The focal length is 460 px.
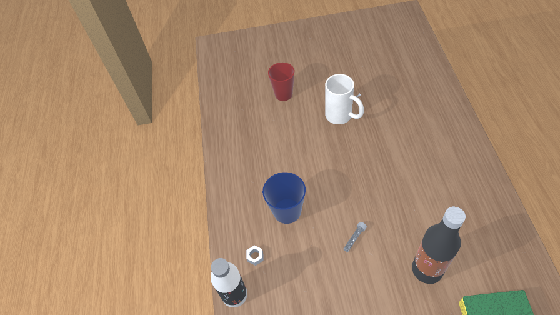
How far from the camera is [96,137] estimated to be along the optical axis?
6.977 feet

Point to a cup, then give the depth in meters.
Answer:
[282, 74], 1.152 meters

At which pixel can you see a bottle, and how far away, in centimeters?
(228, 283), 78.8 centimeters

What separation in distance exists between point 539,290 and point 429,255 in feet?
0.82

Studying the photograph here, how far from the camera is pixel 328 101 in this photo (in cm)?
105.9

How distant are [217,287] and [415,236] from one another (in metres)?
0.41

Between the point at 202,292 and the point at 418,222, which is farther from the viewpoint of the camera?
the point at 202,292

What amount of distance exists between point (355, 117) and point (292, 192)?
0.25 meters

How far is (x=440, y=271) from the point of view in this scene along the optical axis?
2.692ft

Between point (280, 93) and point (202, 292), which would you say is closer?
point (280, 93)

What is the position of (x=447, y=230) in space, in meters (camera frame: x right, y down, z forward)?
(0.263, 0.115, 0.718)

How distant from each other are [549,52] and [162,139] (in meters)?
1.88

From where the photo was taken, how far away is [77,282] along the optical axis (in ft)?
5.69

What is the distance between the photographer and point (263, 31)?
4.330ft

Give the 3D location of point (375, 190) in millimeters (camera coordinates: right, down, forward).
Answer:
(210, 72, 999)

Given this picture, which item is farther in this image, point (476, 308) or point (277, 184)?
point (277, 184)

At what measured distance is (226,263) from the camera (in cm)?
77.3

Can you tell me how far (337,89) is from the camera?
1.10 metres

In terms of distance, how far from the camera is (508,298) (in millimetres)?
814

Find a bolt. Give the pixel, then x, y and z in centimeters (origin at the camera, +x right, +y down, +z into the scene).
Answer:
(355,235), at (15.3, 15.9, 92.7)
